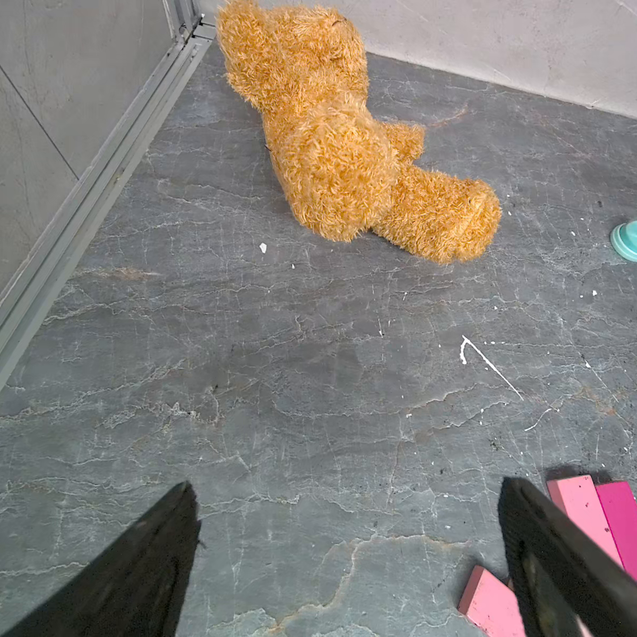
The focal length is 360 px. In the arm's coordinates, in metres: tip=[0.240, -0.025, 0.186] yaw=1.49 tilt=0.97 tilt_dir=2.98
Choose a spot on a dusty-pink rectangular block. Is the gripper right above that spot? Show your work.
Dusty-pink rectangular block: pixel (489, 607)
Where the gripper would land: (324, 510)
Offset right in the picture ≈ 0.107 m
Offset up in the picture ≈ -0.052 m
Picture right, in the arm's axes = (cos(yaw), sin(yaw)) = (cos(1.49), sin(1.49)) = (0.081, 0.997)
Picture up, in the arm's axes = (-sin(yaw), cos(yaw)) = (-0.997, 0.081)
Move = offset right * picture right + offset up * picture up = 0.107 * (0.081, 0.997) + (-0.052) * (-0.997, 0.081) = (0.061, 0.102) m
New position = tip + move = (0.240, -0.025) + (0.061, 0.102) = (0.301, 0.077) m
Length of the move = sqrt(0.061^2 + 0.102^2) = 0.119 m
Lined up (within 0.02 m)? 0.119 >= 0.02, so no
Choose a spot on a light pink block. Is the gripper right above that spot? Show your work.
Light pink block: pixel (571, 492)
Where the gripper would land: (324, 510)
Offset right in the picture ≈ 0.179 m
Offset up in the picture ≈ 0.009 m
Picture right, in the arm's axes = (cos(yaw), sin(yaw)) = (cos(1.49), sin(1.49)) = (0.081, 0.997)
Picture up, in the arm's axes = (-sin(yaw), cos(yaw)) = (-0.997, 0.081)
Move = offset right * picture right + offset up * picture up = 0.179 * (0.081, 0.997) + 0.009 * (-0.997, 0.081) = (0.006, 0.179) m
New position = tip + move = (0.240, -0.025) + (0.006, 0.179) = (0.246, 0.154) m
Length of the move = sqrt(0.006^2 + 0.179^2) = 0.179 m
Lined up (within 0.02 m)? 0.179 >= 0.02, so no
